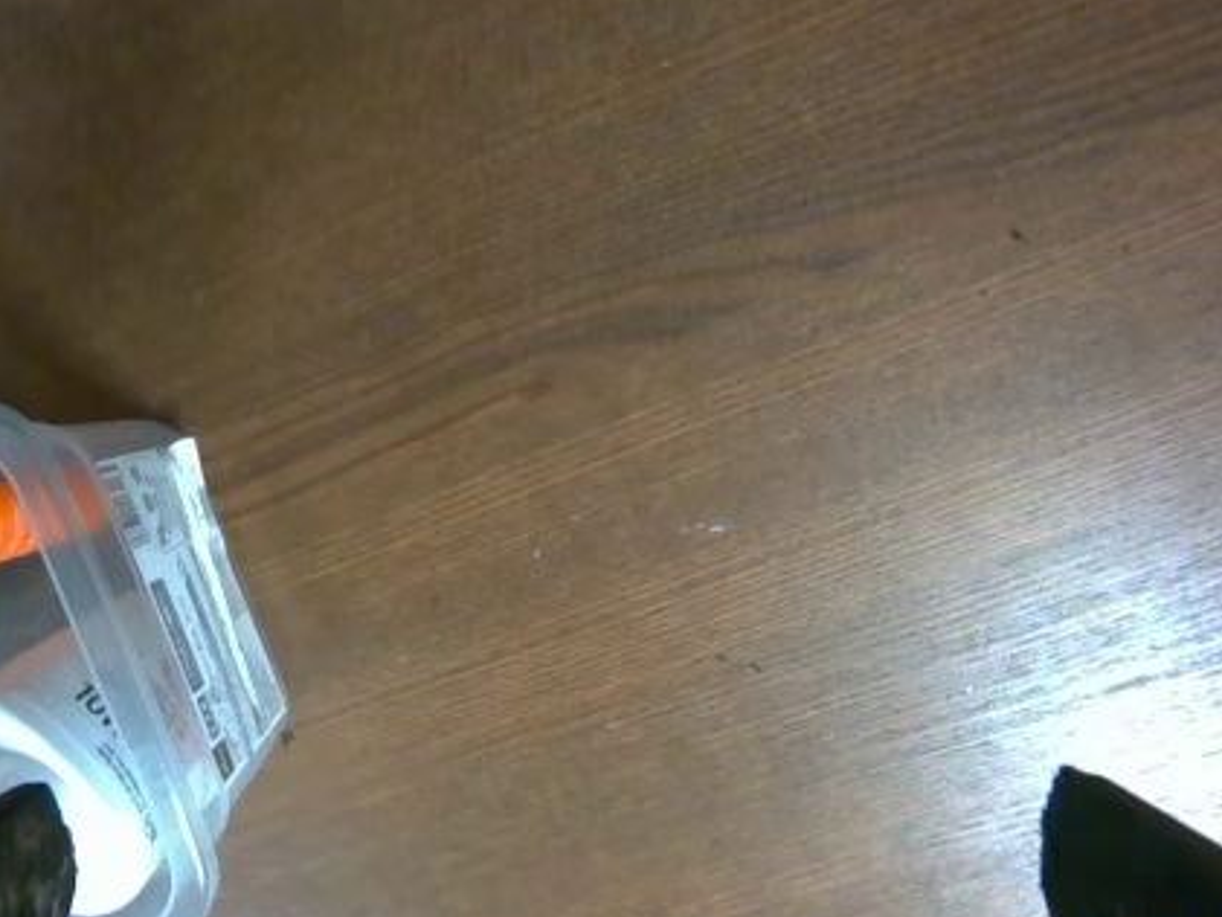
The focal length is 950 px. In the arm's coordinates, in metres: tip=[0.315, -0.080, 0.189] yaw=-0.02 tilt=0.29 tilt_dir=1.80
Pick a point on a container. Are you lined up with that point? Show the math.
Container: pixel (126, 607)
Spot straight below the gripper: (572, 513)
Offset right in the picture ~ -0.104 m
Offset up in the picture ~ -0.011 m
Picture right, in the arm's axes = (cos(yaw), sin(yaw)) = (cos(-0.02), sin(-0.02)) = (1.000, -0.020)
Picture up, in the arm's axes = (-sin(yaw), cos(yaw)) = (0.020, 1.000)
Move = offset right * picture right + offset up * picture up = -0.104 * (1.000, -0.020) + (-0.011) * (0.020, 1.000) = (-0.104, -0.009) m
New position = tip + move = (0.315, -0.080) + (-0.104, -0.009) = (0.211, -0.089) m
Length of the move = sqrt((-0.104)**2 + (-0.009)**2) = 0.104 m
Lined up (within 0.02 m)? 0.104 >= 0.02, so no
